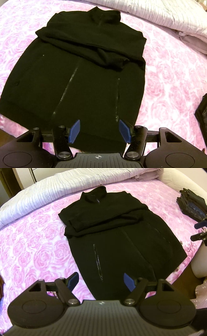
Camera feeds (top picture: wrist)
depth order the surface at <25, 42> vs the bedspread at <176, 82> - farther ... the bedspread at <176, 82>
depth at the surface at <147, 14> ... 591 mm
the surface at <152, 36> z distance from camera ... 593 mm
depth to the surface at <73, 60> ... 416 mm
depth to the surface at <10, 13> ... 484 mm
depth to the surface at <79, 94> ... 367 mm
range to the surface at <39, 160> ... 45 mm
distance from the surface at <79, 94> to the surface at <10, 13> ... 750 mm
